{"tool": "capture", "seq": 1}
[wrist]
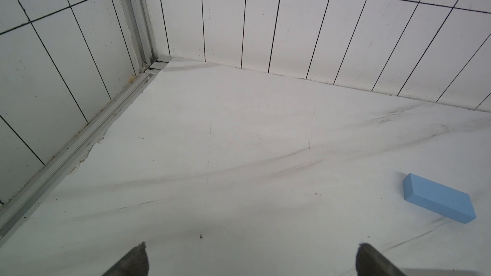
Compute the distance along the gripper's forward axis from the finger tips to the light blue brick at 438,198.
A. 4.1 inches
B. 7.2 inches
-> A
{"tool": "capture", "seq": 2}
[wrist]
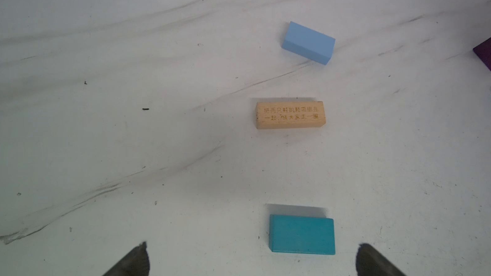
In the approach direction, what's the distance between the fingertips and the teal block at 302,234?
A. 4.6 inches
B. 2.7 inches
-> B
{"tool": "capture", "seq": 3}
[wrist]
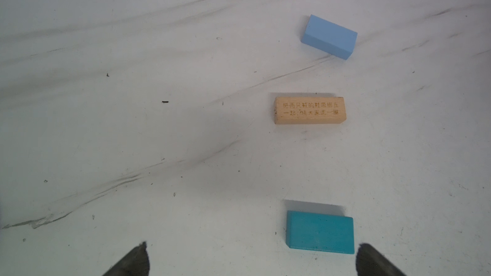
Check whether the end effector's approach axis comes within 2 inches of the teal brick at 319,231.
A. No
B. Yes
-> A
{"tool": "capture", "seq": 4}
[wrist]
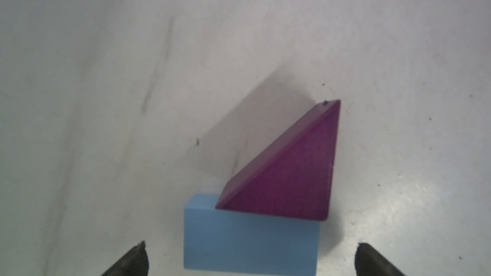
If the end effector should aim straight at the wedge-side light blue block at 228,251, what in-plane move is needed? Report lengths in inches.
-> Left 0.2 inches and up 0.3 inches
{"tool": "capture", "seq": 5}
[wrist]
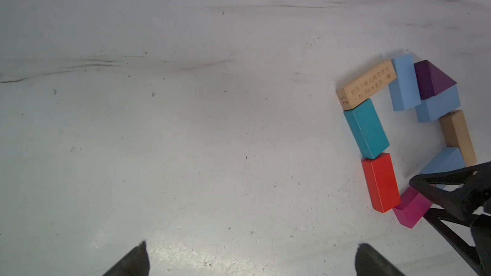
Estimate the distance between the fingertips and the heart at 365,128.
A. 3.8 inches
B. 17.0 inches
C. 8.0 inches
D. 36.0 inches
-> C
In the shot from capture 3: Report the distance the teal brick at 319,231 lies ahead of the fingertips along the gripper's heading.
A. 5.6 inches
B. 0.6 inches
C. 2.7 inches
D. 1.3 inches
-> C
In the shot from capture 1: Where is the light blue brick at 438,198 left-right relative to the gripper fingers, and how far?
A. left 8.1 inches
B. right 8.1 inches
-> B
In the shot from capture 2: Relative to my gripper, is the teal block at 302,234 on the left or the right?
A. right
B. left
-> A
